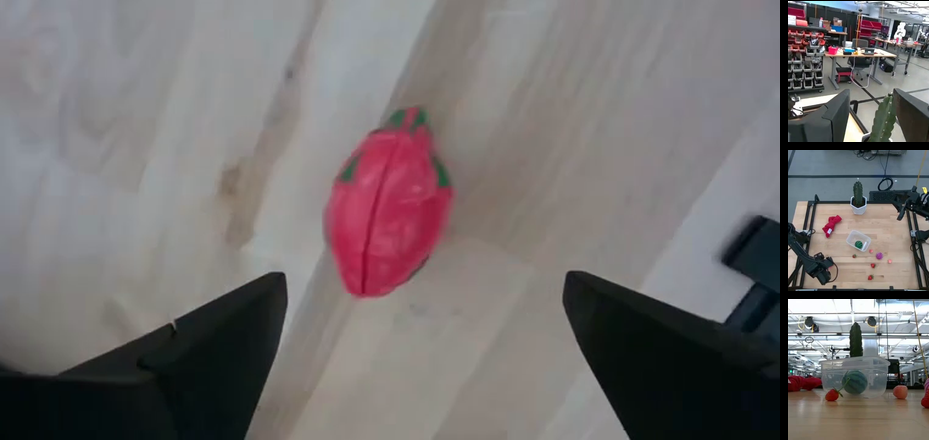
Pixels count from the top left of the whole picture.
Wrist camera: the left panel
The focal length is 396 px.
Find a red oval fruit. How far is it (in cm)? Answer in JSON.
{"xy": [386, 211], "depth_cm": 13.6}
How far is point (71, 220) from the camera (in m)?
0.197
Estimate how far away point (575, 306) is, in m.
0.101
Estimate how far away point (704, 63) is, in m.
0.157
